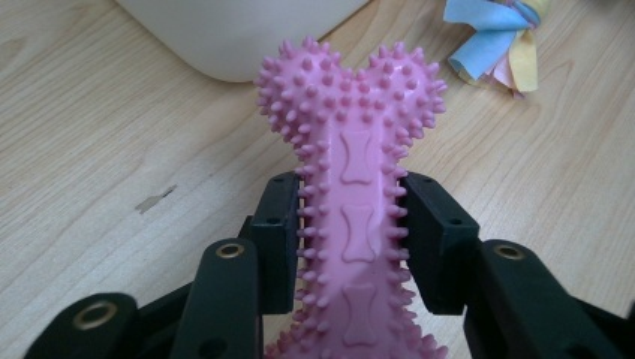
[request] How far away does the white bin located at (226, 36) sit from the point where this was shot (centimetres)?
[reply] 13.1 centimetres, roughly.
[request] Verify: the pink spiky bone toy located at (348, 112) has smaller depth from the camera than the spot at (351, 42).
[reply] Yes.
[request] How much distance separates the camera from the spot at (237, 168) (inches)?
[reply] Roughly 6.3 inches.
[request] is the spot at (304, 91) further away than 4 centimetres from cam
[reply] Yes.
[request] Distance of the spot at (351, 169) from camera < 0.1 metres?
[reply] Yes.
